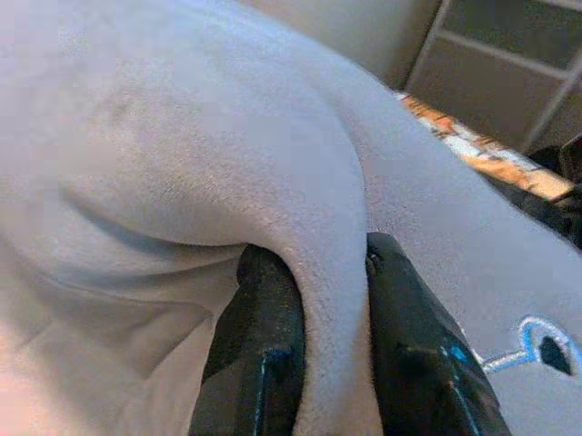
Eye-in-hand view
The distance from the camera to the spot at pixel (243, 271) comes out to 2.8 inches.
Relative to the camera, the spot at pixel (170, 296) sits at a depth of 4.5 inches.
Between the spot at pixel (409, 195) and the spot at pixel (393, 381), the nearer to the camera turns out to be the spot at pixel (393, 381).
